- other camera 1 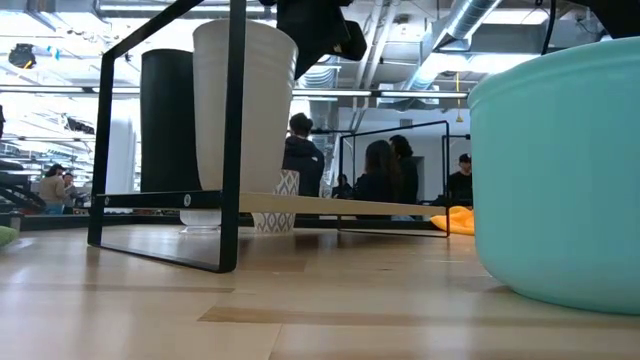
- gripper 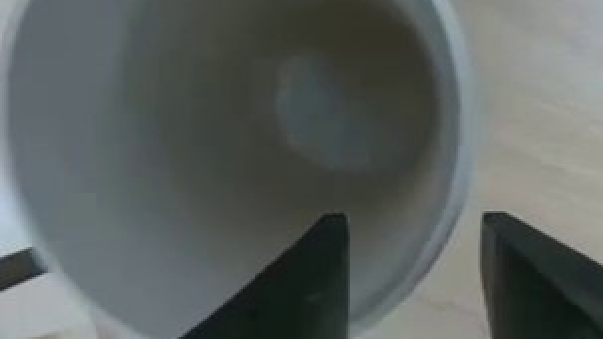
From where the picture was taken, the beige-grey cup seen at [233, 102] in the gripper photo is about 20.3 cm away.
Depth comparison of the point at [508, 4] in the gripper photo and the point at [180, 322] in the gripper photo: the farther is the point at [508, 4] in the gripper photo.
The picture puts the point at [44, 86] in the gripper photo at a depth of 12.5 cm.
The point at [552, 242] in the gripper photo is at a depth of 9.0 cm.
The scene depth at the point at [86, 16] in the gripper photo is 12.8 cm.
